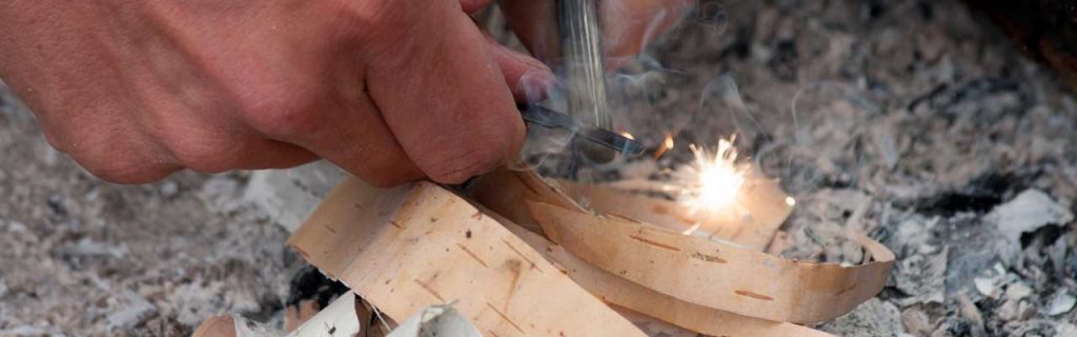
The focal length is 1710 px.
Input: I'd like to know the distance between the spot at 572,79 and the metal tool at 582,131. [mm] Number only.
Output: 15
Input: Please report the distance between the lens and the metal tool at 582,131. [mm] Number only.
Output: 426
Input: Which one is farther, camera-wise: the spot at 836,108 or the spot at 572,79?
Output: spot at 836,108
